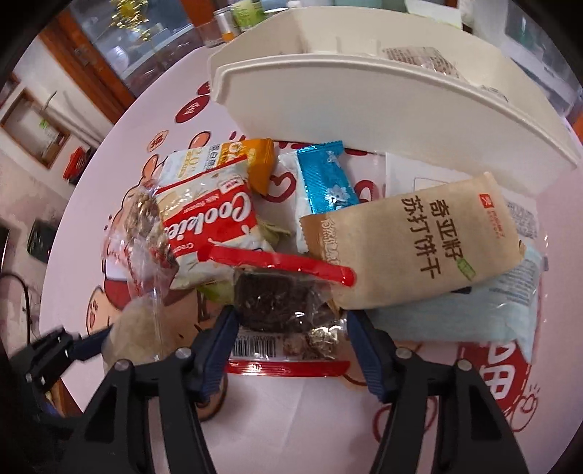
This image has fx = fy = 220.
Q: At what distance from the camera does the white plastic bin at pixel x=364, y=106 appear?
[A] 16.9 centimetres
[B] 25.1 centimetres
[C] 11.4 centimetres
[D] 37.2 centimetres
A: C
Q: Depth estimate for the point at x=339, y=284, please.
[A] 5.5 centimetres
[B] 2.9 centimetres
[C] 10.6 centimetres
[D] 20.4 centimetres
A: C
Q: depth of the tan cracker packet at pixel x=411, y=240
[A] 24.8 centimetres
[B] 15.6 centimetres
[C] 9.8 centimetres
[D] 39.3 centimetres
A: C
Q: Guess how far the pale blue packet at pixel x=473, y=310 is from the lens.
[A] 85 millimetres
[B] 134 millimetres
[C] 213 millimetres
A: A
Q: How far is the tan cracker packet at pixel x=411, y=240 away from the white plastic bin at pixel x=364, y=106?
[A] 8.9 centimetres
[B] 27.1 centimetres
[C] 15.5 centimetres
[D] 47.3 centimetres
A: A
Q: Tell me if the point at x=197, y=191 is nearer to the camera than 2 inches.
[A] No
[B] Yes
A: A
